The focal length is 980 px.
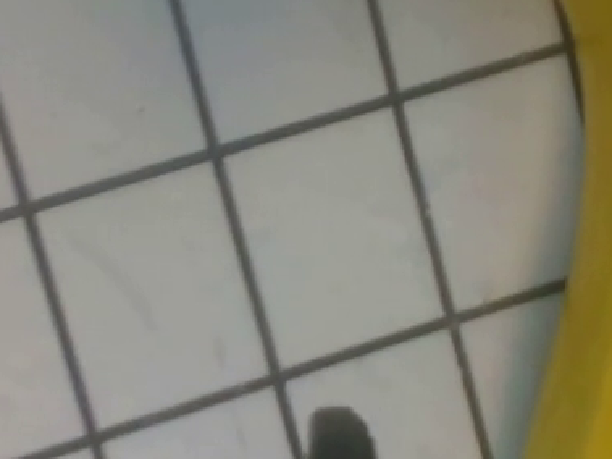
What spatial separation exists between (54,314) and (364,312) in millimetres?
72

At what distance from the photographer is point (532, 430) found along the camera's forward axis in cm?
24.0

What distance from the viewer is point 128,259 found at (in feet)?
0.725

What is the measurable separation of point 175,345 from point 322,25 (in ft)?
0.269

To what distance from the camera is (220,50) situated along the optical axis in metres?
0.229

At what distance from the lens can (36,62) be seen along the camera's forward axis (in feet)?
0.719

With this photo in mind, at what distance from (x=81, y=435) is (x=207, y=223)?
0.185 ft

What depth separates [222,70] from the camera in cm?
22.9

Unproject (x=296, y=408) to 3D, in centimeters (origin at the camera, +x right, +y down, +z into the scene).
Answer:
(-0.2, 4.2, 22.9)

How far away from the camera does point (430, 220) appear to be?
0.238 metres

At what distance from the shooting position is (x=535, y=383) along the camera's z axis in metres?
0.241

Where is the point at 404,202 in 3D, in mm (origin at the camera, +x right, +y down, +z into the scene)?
(23, -6, 237)

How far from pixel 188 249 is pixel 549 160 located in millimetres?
90

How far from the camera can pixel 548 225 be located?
9.56 inches

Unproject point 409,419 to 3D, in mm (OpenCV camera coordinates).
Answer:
(25, 46, 234)

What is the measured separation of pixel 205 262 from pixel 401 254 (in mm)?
47

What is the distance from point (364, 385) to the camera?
233 mm

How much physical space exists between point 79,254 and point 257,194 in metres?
0.043
